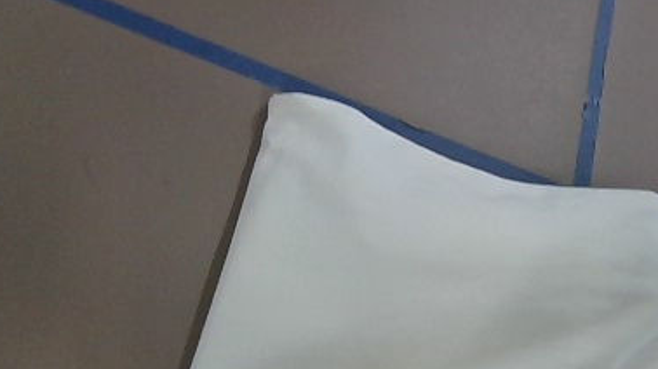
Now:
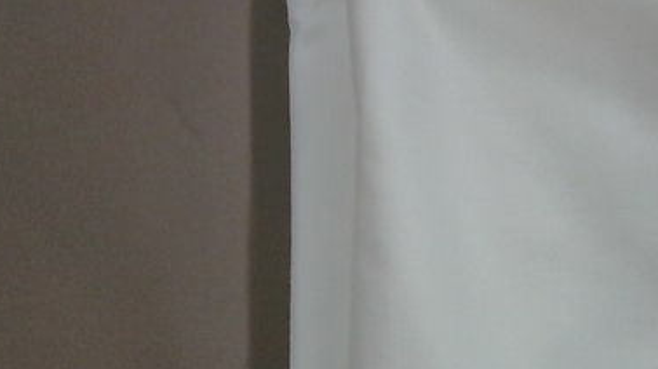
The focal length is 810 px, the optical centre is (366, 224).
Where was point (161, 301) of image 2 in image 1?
[44, 265]
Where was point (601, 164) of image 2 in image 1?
[324, 256]
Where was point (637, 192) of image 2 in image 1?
[341, 277]
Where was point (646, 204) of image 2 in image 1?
[344, 285]
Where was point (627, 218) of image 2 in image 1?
[329, 290]
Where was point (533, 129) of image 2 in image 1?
[290, 226]
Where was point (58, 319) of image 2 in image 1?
out of view
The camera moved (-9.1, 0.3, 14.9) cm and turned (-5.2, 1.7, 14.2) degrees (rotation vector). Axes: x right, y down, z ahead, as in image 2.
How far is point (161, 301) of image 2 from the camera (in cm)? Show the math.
In image 1: (44, 265)
Lens distortion: small
Without the rotation = (44, 265) rotated by (5.2, -1.7, -14.2) degrees = (29, 274)
Parallax in x = 29 - 161 = -132 px
Pixels from centre = 29 - 366 = -337 px
Depth = (focal length × move right - pixels from centre × move ahead) / parallax = (810 × (-9.1) - (-337) × 14.9) / (-132) = (-7371 - (-5021.3)) / (-132) = -2349.7 / (-132) = 17.8 cm
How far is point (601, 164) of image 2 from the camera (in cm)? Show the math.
In image 1: (324, 256)
Lens distortion: small
Without the rotation = (324, 256) rotated by (5.2, -1.7, -14.2) degrees = (300, 195)
Parallax in x = 300 - 601 = -301 px
Pixels from centre = 300 - 366 = -66 px
Depth = (focal length × move right - pixels from centre × move ahead) / parallax = (810 × (-9.1) - (-66) × 14.9) / (-301) = (-7371 - (-983.4)) / (-301) = -6387.6 / (-301) = 21.2 cm
